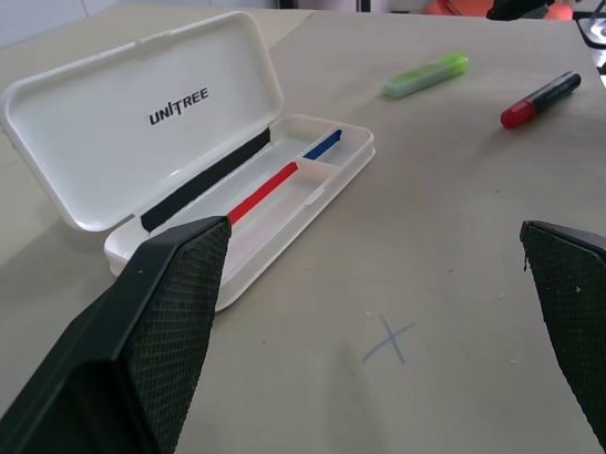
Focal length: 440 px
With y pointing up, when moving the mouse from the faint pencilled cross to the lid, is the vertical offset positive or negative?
positive
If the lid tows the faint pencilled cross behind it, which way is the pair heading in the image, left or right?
left
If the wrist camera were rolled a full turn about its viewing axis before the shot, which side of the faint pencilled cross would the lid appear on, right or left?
left
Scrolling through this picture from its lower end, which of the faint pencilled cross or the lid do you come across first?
the faint pencilled cross
